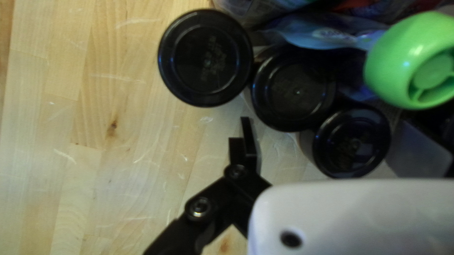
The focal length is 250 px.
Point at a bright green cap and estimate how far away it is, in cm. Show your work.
Location: (407, 61)
Edges: (408, 17), (408, 109)
Apparent span = 109 - 17 = 92 px
True span ≈ 3.2 cm
Depth = focal length × true span / apparent span = 250 × 3.2 / 92 = 8.7 cm
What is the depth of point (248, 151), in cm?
12.6
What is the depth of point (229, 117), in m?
0.237
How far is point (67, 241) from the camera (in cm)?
25.5
